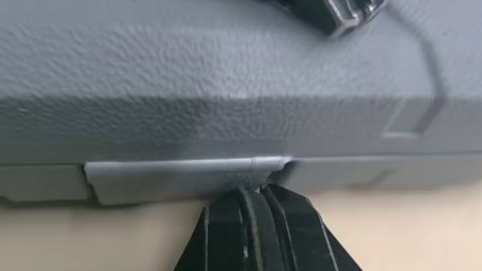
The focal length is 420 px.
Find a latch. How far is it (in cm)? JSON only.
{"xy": [173, 179], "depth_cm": 8.3}
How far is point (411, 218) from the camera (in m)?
0.114
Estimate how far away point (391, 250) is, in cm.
10.9
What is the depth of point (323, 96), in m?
0.072
